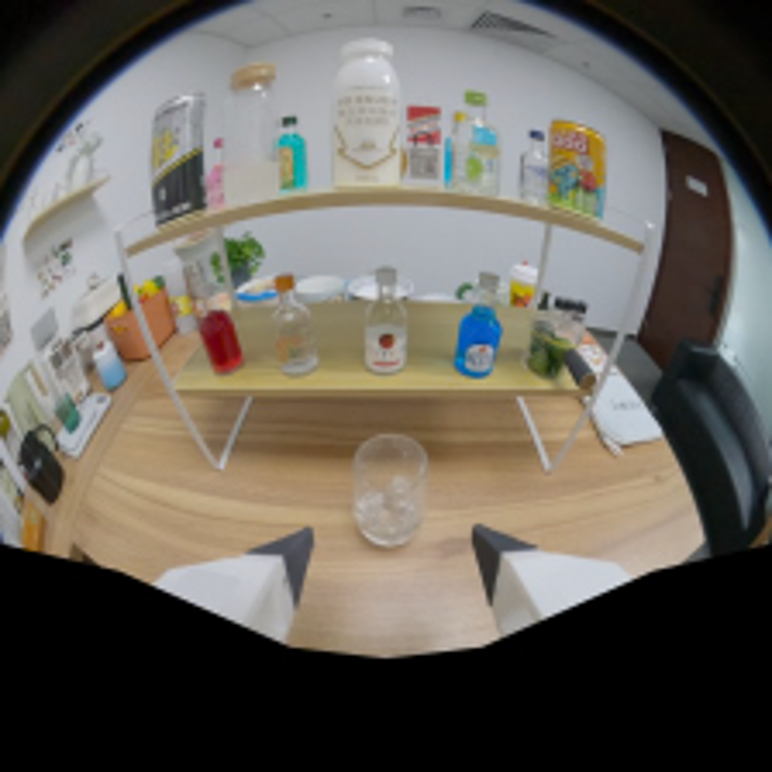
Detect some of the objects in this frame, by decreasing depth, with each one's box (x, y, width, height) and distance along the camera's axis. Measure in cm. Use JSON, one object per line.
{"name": "green potted plant", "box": [210, 231, 55, 55], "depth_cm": 125.3}
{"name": "two-tier wooden shelf rack", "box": [114, 190, 541, 282], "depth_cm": 36.2}
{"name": "clear drinking glass", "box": [355, 434, 72, 114], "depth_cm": 29.9}
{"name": "glass jar", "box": [524, 310, 52, 69], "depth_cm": 27.1}
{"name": "red liquid bottle", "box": [186, 262, 59, 114], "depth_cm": 26.2}
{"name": "blue liquid bottle", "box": [455, 272, 48, 107], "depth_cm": 25.6}
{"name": "clear glass bottle", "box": [272, 272, 45, 104], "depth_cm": 25.3}
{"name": "clear glass bottle", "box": [365, 269, 42, 107], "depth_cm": 25.2}
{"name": "teal bottle", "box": [279, 117, 28, 76], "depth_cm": 23.1}
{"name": "clear glass bottle", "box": [520, 131, 28, 76], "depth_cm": 22.3}
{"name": "clear glass bottle", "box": [465, 90, 35, 106], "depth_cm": 15.6}

